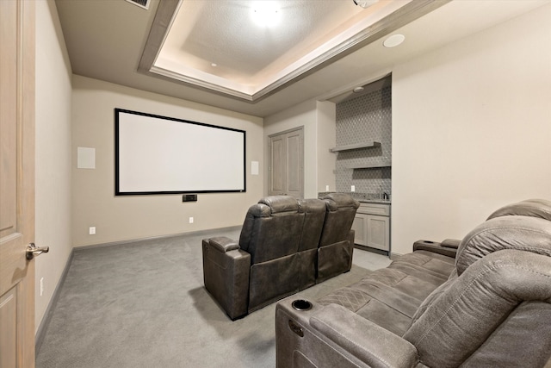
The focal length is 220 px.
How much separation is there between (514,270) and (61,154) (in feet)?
12.7

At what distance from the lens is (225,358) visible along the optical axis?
147cm

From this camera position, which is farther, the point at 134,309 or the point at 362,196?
the point at 362,196

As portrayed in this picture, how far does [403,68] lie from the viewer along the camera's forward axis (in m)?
3.35

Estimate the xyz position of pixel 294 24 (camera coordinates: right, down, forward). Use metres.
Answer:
(0.25, -2.16, 3.02)

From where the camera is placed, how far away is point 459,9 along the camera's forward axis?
2.31m

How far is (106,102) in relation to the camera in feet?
13.0

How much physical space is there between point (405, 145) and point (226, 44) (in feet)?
10.3

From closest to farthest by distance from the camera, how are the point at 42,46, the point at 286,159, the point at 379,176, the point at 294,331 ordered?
the point at 294,331 < the point at 42,46 < the point at 379,176 < the point at 286,159

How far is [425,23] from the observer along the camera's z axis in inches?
99.5

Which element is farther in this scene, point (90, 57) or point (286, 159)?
point (286, 159)

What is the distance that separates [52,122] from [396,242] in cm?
448

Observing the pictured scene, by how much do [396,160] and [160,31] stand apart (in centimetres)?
367

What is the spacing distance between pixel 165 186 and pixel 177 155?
2.27 feet

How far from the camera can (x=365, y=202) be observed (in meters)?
3.86

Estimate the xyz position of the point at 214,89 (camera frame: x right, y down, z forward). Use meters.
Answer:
(-1.18, -1.84, 4.32)

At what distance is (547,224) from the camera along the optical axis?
0.76m

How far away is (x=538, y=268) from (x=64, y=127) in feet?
13.7

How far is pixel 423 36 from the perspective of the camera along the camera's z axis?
2756mm

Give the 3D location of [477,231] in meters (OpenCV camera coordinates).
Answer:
(0.72, 0.17, 0.79)

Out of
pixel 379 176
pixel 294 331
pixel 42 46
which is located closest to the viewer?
pixel 294 331

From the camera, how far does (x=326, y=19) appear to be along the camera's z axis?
2.92 metres

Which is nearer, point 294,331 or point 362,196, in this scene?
point 294,331
